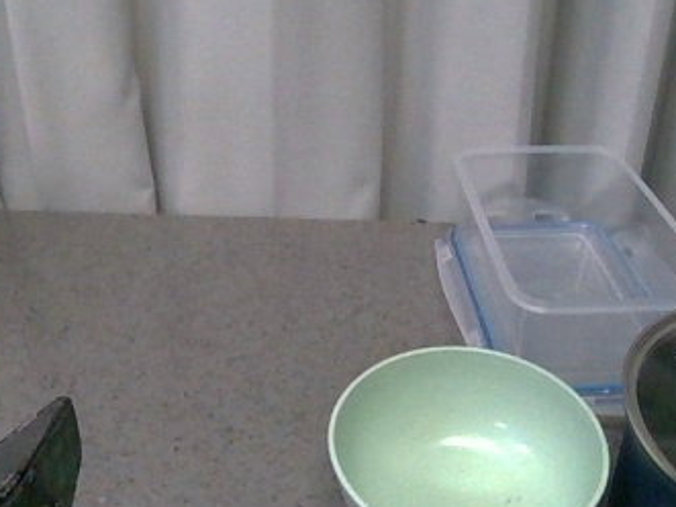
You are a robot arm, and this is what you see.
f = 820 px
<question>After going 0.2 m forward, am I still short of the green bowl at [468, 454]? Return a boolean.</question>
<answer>true</answer>
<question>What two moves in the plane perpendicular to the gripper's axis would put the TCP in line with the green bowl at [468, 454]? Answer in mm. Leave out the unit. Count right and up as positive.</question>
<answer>(+65, -254)</answer>
